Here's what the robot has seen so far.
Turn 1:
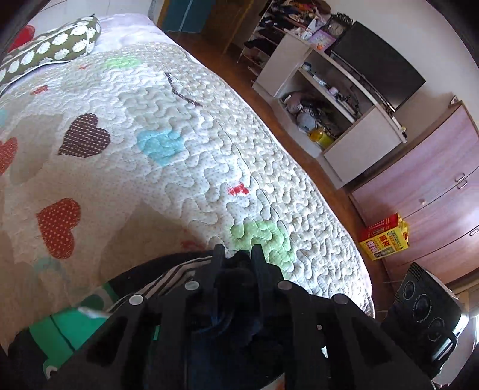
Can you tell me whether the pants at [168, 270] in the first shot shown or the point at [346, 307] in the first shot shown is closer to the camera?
The point at [346, 307] in the first shot shown.

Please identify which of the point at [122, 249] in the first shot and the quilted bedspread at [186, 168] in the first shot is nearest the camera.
The point at [122, 249] in the first shot.

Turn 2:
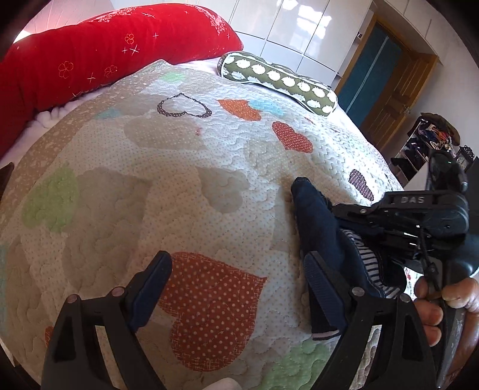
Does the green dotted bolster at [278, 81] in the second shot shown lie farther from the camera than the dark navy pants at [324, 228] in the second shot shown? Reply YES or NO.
YES.

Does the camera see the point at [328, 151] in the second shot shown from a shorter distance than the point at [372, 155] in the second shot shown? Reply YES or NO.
YES.

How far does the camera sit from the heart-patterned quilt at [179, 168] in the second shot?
~0.194 metres.

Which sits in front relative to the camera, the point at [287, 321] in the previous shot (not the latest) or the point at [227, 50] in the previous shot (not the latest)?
The point at [287, 321] in the previous shot (not the latest).

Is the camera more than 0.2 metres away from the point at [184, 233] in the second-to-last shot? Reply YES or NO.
NO.

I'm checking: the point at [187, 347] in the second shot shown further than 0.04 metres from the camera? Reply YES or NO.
YES.

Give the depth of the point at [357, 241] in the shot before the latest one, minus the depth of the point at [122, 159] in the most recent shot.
0.988 metres.

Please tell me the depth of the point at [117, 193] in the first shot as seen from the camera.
~0.150 metres.

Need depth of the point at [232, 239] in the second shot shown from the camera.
~0.161 metres.

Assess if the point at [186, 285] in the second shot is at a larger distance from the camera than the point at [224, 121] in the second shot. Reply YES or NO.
NO.

